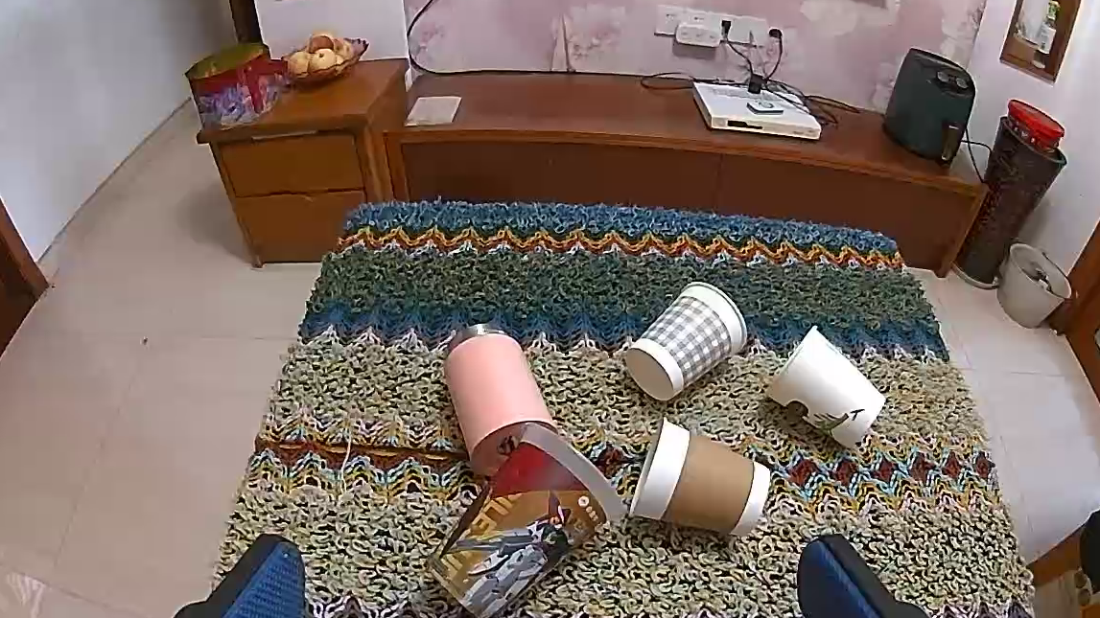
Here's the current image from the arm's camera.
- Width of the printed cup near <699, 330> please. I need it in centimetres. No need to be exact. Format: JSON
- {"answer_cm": 6}
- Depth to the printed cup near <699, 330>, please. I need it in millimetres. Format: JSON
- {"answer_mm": 454}
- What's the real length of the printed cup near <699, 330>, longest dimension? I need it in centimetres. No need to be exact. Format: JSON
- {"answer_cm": 10}
